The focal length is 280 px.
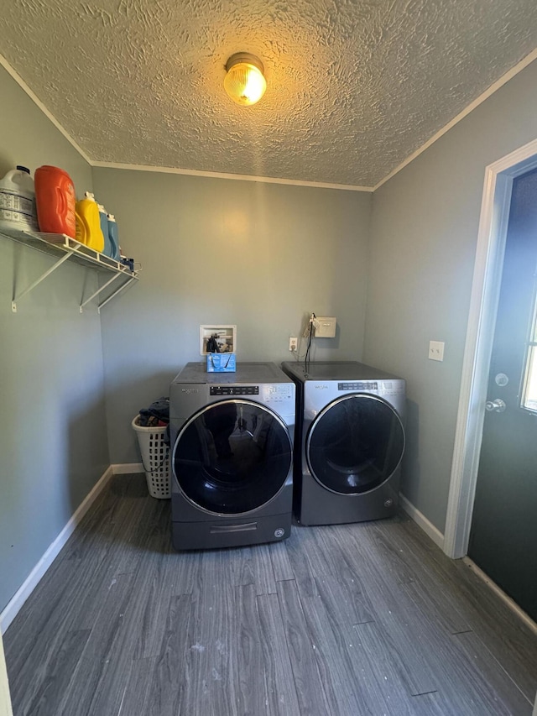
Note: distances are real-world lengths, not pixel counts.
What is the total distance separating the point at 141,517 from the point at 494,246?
8.05 ft

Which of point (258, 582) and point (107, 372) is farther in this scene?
point (107, 372)

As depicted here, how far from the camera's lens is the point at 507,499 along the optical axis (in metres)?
1.30

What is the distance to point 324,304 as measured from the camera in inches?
90.0

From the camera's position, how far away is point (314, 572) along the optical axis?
56.1 inches

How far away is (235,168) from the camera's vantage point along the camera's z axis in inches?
77.8

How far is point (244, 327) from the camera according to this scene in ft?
7.28

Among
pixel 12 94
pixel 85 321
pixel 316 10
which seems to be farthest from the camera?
pixel 85 321

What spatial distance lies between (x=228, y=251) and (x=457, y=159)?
4.79 feet

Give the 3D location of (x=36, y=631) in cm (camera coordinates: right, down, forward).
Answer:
(-93, 109, 113)

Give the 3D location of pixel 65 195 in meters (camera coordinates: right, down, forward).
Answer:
(-0.82, -0.65, 1.13)

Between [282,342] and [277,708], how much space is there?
186 centimetres

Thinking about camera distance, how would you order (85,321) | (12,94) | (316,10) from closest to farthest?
(316,10), (12,94), (85,321)

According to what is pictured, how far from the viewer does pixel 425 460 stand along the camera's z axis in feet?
5.58

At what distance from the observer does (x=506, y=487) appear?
51.4 inches

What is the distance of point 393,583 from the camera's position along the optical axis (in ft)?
4.48

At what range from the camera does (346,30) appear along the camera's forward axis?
103 cm

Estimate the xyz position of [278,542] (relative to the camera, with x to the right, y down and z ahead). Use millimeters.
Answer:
(61, 1066, 1624)

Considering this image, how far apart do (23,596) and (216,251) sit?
2150 millimetres

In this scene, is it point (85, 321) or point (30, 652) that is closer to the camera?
point (30, 652)

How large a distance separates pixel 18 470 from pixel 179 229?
171cm

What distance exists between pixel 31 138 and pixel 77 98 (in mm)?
299

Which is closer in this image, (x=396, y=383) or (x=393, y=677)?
(x=393, y=677)
